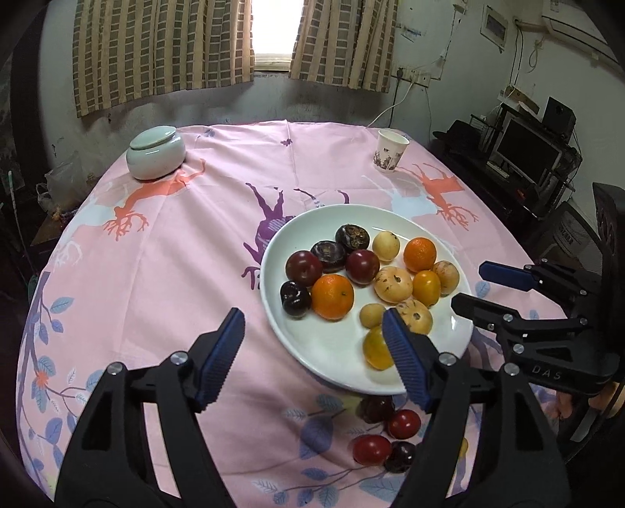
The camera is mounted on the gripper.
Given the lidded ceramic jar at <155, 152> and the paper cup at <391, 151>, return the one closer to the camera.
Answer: The lidded ceramic jar.
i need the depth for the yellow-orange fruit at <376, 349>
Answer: 189 mm.
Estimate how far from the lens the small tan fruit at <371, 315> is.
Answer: 231 mm.
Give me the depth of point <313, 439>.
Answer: 159 mm.
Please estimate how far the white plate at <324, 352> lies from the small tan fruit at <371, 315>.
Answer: 60 mm.
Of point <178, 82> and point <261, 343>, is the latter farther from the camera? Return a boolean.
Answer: False
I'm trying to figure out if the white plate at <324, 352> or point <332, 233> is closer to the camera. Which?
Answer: The white plate at <324, 352>.
